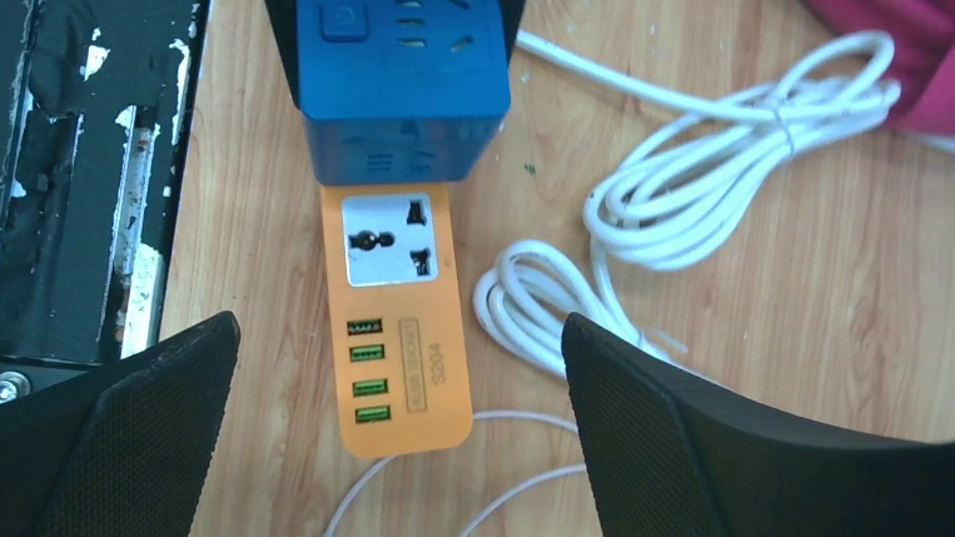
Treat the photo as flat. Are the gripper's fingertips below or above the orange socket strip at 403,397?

In the photo, the gripper's fingertips are above the orange socket strip at 403,397.

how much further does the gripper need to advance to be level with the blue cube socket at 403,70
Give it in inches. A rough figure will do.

The blue cube socket at 403,70 is 2 in ahead.

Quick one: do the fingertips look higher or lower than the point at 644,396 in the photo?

The fingertips are higher in the photo.

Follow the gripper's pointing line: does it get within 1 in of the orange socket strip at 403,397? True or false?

False.

